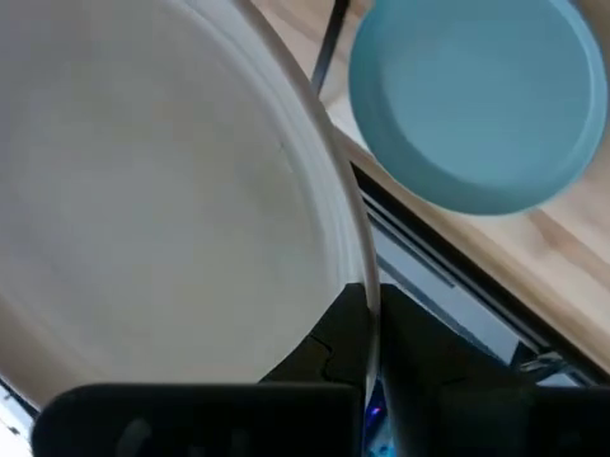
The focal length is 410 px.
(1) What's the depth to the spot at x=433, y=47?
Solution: Depth: 28.7 cm.
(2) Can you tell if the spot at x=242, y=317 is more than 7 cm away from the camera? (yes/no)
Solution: yes
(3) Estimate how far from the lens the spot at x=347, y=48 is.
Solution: Roughly 33.9 cm.
